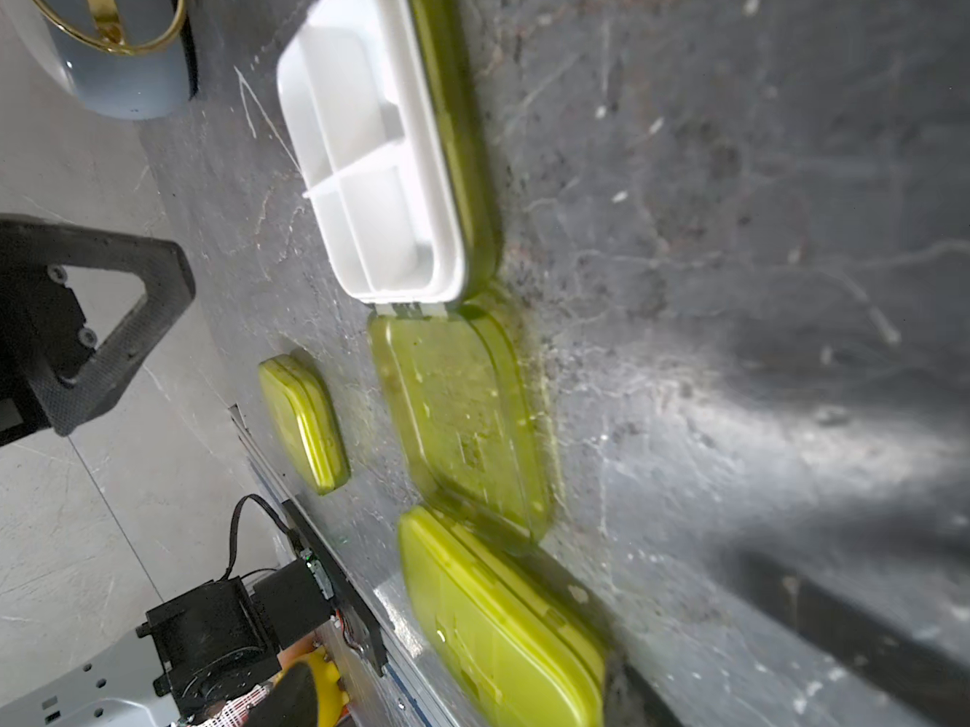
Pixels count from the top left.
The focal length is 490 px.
### What lateral offset separates the grey round clock seen at <119, 45> from the gripper's fingertips in meters? Roughly is fine. Return JSON. Positive means right.
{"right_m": -0.15}

### Before grasping, in my camera's picture, do I need to go up or down to point straight at the grey round clock seen at <119, 45>? Return JSON.
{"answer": "up"}

### Tell me how much farther the gripper must advance to line up with the grey round clock seen at <119, 45>. Report lengths in meters. Roughly is fine. Return JSON.
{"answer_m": 0.19}

